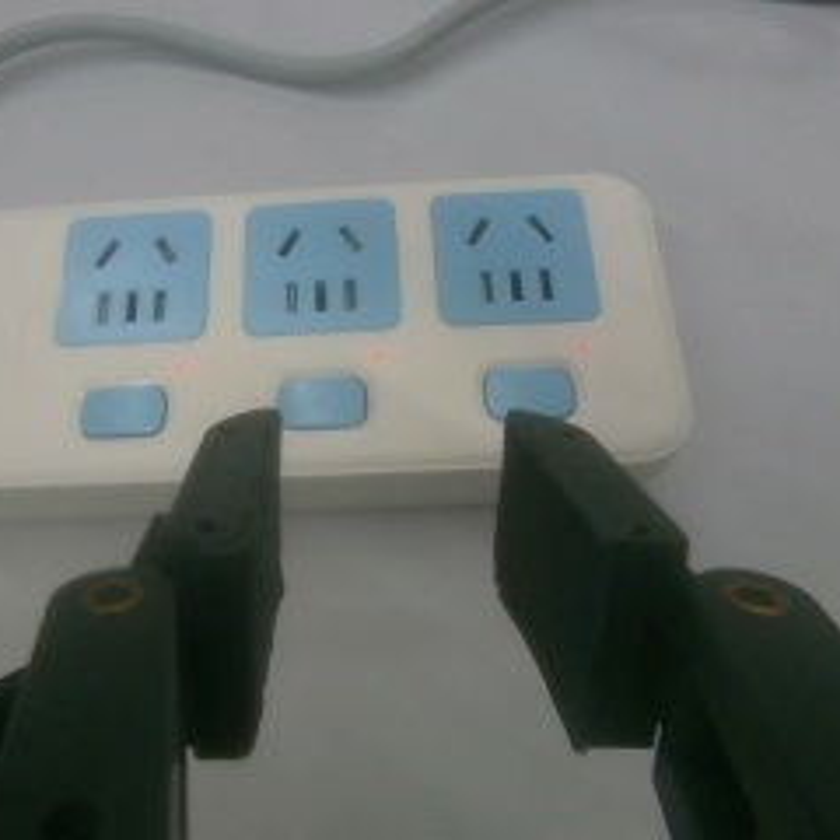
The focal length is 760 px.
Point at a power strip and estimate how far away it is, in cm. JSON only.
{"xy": [393, 309], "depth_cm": 16.4}
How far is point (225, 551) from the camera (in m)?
0.073
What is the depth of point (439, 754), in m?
0.158
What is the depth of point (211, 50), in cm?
23.1
